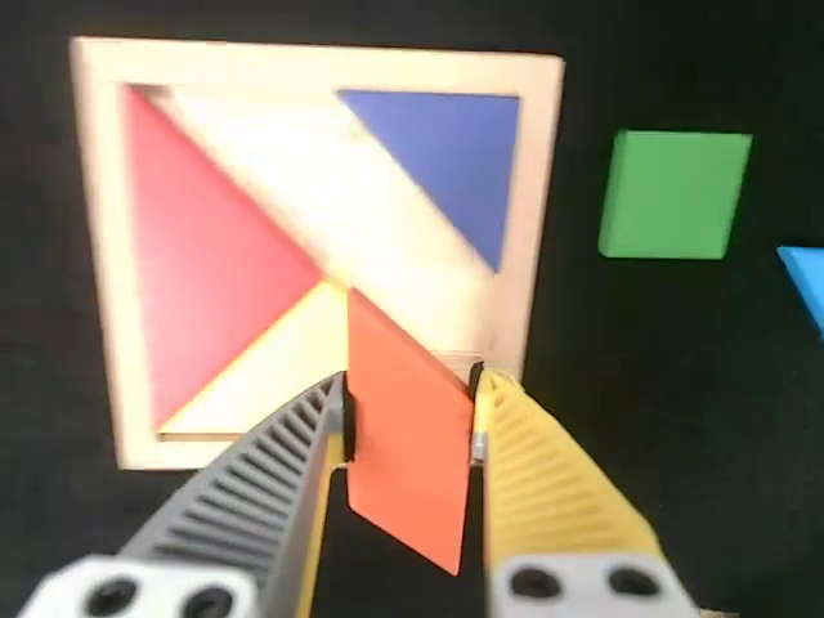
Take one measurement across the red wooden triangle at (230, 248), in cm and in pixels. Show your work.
Real size: about 4.3 cm
Edges: (137, 257), (294, 243)
Size in the image = sqrt((294 - 137)^2 + (257 - 243)^2) = 158 px
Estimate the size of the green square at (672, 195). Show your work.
Real size: about 3.6 cm
Edges: (607, 193), (737, 197)
Size in the image = sqrt((737 - 607)^2 + (197 - 193)^2) = 130 px
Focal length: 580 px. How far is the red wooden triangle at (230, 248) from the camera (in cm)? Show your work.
Distance from the camera = focal length * real size / size in the image = 580 * 4.3 / 158 = 15.8 cm
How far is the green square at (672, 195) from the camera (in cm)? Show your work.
Distance from the camera = focal length * real size / size in the image = 580 * 3.6 / 130 = 16.1 cm
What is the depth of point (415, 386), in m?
0.126
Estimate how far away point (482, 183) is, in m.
0.163
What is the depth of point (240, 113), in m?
0.155
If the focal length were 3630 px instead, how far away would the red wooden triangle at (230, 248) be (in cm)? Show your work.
Distance from the camera = focal length * real size / size in the image = 3630 * 4.3 / 158 = 98.8 cm
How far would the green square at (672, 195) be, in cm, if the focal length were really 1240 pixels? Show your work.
Distance from the camera = focal length * real size / size in the image = 1240 * 3.6 / 130 = 34.3 cm
